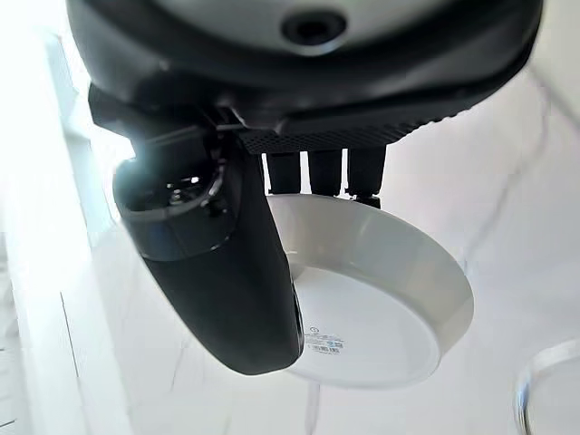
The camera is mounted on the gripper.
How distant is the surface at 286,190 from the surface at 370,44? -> 112 mm
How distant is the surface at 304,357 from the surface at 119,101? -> 213 mm
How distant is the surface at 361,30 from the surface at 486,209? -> 617 mm
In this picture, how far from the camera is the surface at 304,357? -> 216 mm
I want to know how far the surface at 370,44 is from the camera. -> 44 mm
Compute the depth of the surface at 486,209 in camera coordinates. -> 532 mm
